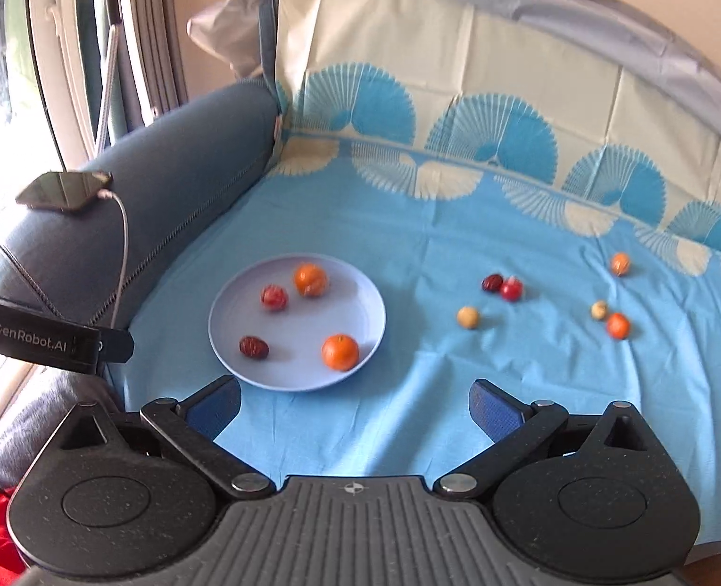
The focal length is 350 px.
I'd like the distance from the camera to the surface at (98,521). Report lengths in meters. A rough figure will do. 0.04 m.
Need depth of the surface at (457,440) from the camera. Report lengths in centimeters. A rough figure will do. 31 cm.
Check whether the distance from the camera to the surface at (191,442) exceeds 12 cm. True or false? False.
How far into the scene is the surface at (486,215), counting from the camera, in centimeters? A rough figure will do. 58 cm.
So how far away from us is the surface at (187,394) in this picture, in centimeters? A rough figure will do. 33 cm.
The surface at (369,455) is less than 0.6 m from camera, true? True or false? True.
